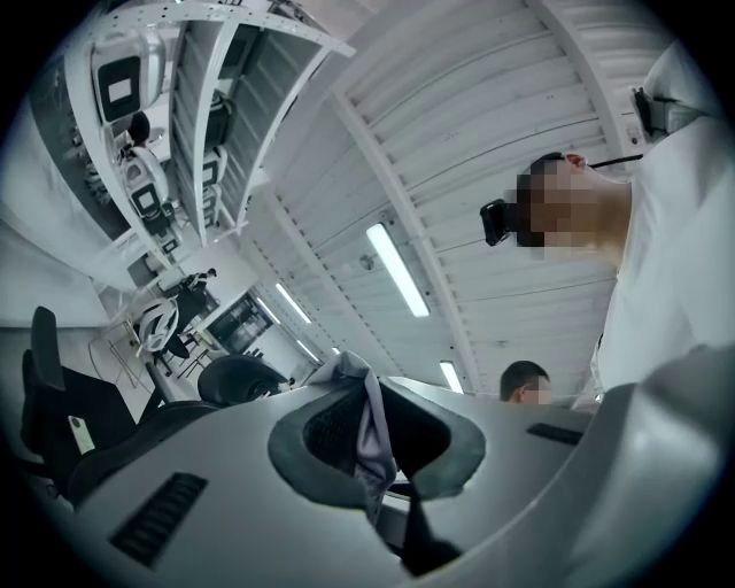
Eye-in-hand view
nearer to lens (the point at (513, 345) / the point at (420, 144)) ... point at (420, 144)
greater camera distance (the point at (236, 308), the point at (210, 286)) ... point at (236, 308)
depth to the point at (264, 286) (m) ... 5.12
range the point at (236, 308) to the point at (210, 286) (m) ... 1.21
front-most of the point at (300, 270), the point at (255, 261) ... point at (300, 270)
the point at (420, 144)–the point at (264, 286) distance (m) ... 5.58
